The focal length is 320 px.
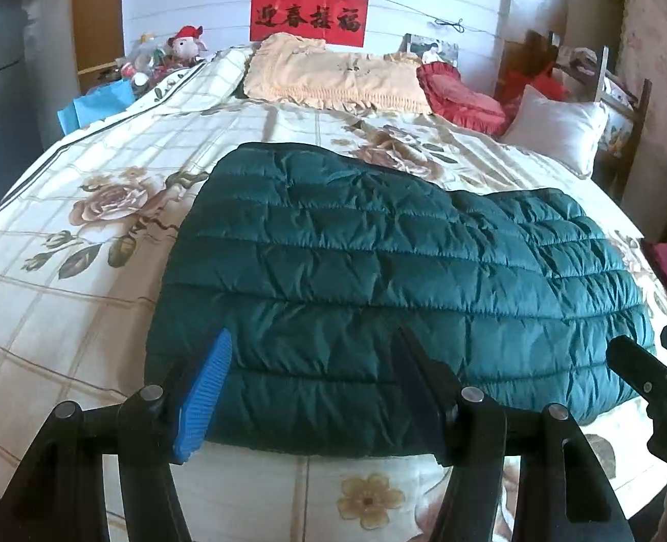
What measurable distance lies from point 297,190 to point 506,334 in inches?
7.31

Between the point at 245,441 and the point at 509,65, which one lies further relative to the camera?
the point at 509,65

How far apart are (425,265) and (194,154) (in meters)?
0.474

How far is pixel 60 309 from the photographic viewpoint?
0.236 meters

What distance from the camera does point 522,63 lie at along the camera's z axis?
102.5 centimetres

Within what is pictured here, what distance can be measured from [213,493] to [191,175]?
43.0 centimetres

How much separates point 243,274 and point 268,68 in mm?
1010

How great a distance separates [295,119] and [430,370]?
69.3 cm

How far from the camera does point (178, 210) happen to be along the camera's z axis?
14.58 inches

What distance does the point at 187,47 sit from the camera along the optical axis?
0.946 metres

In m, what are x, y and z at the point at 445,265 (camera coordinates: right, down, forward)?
(0.073, -0.003, 0.197)

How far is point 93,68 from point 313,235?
1706 mm

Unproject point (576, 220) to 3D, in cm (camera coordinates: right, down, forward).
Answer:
(28.9, -5.4, 28.8)

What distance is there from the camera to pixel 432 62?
1.082 metres

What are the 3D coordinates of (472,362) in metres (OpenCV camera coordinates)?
(0.080, 0.052, 0.163)

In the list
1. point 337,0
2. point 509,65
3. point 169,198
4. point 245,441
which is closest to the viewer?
point 245,441

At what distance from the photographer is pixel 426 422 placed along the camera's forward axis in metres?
0.078

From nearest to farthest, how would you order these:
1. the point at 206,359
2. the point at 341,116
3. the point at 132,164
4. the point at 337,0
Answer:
1. the point at 206,359
2. the point at 132,164
3. the point at 341,116
4. the point at 337,0

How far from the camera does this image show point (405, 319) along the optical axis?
177 mm

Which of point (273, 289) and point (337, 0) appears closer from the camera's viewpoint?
point (273, 289)

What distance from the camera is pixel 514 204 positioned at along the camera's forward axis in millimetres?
307

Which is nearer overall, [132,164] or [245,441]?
[245,441]

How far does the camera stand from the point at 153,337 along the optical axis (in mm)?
170
